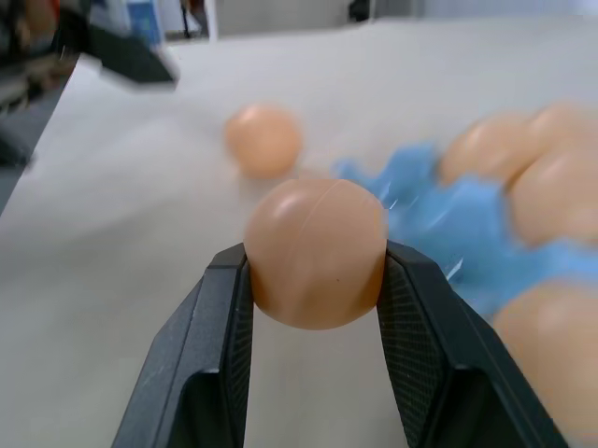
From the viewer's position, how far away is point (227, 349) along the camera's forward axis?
0.199 ft

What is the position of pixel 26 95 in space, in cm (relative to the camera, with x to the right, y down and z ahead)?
(-13.7, -6.6, 18.7)

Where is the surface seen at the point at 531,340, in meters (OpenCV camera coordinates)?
(0.058, 0.028, 0.088)

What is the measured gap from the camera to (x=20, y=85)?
18.1cm

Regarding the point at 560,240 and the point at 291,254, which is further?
the point at 560,240

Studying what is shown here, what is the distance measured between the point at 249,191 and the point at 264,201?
132 millimetres

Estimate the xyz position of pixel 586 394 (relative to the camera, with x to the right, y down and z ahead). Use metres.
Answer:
(0.067, 0.039, 0.083)

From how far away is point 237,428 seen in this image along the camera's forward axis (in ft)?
0.22

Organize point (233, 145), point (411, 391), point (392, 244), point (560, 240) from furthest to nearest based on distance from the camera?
point (233, 145) → point (560, 240) → point (392, 244) → point (411, 391)

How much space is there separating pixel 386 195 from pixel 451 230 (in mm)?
43

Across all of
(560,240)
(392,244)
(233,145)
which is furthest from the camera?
(233,145)

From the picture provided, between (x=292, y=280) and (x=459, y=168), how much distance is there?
12.6 centimetres

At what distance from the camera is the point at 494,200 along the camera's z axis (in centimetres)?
14.9

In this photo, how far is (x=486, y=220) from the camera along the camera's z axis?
147 millimetres

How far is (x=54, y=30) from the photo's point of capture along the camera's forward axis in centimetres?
18.0

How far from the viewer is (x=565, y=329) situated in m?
0.09

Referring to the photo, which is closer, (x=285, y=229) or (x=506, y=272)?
(x=285, y=229)

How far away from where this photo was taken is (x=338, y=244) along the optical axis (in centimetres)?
8.0

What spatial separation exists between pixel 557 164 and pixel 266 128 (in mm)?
140

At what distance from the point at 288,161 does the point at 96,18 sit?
11.8cm

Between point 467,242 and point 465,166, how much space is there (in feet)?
0.14

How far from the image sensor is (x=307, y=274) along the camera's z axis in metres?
0.08

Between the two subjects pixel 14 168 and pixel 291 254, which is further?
pixel 14 168
